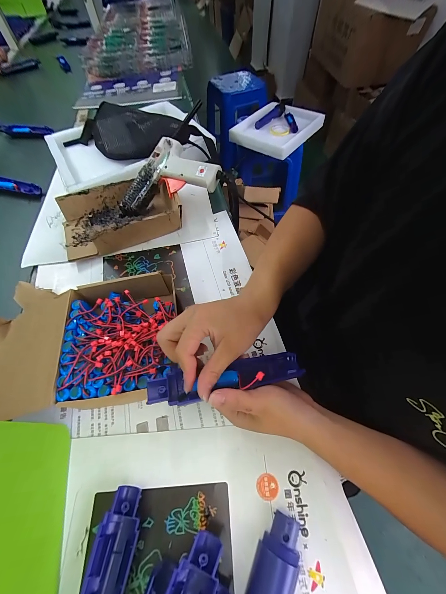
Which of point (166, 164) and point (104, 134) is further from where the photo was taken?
point (104, 134)

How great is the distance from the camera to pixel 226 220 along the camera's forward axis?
465mm

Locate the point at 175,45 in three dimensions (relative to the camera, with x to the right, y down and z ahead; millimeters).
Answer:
(-168, -898, 843)

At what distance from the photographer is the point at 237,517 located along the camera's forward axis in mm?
244

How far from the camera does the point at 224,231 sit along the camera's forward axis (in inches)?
17.71

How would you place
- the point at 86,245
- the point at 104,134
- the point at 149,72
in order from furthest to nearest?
the point at 149,72 → the point at 104,134 → the point at 86,245

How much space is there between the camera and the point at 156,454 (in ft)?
0.904

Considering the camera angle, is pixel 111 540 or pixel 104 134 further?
pixel 104 134

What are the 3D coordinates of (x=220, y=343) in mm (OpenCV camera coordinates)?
(-2, 47, 240)

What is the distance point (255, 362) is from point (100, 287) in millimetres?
245

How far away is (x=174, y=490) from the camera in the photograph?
25.7 cm

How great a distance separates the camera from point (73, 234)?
451 millimetres

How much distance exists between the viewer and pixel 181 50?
83.2cm

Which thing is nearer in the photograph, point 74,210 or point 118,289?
point 118,289

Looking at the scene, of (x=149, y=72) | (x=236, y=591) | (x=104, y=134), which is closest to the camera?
(x=236, y=591)

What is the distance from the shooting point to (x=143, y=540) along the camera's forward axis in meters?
0.238

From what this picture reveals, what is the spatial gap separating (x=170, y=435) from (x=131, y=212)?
0.389 m

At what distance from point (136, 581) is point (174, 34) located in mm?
1425

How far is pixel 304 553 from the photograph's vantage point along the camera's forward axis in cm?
22.5

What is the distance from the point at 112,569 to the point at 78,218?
1.710 ft

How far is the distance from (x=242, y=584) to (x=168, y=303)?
28.5cm

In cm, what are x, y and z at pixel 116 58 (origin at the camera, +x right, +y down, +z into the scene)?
(-37.3, -83.9, 82.9)

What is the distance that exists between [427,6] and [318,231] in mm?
1502
